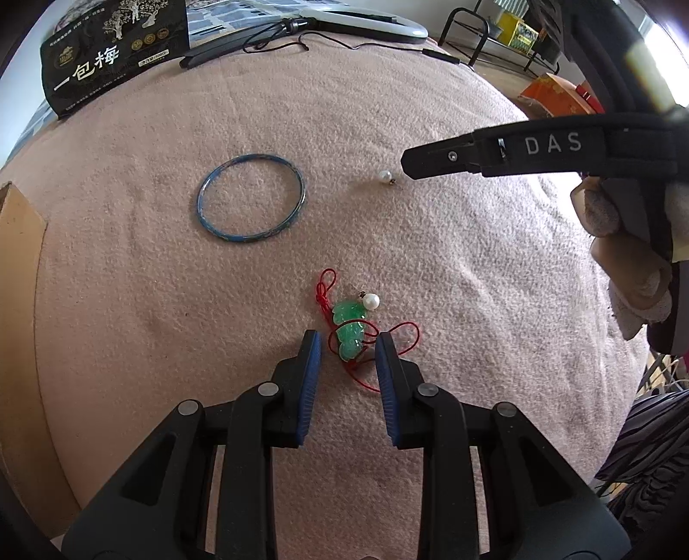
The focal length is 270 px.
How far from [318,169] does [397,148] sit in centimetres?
7.0

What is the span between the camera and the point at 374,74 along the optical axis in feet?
0.81

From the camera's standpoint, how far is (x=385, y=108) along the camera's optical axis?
0.21 metres

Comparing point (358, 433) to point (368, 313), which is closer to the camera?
point (358, 433)

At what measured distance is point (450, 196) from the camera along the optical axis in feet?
0.58

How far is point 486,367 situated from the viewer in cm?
13.4

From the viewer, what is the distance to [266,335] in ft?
0.40

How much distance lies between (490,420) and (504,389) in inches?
3.63

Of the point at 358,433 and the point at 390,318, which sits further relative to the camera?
the point at 390,318

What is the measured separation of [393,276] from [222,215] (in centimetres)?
10.7

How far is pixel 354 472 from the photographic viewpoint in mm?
103

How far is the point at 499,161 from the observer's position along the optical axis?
0.08 m

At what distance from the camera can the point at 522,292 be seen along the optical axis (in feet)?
0.53

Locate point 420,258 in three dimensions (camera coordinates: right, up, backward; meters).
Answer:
(0.045, 0.008, -0.154)

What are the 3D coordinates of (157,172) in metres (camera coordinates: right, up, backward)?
(-0.138, 0.073, -0.149)

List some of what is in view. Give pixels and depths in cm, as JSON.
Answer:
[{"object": "white pearl earring", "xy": [372, 301], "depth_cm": 13.4}, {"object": "pink blanket", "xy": [430, 259], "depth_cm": 15.5}, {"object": "green leaf pendant", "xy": [352, 329], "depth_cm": 12.9}]

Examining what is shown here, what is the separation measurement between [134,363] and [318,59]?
1.134ft

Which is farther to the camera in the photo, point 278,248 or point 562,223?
point 562,223
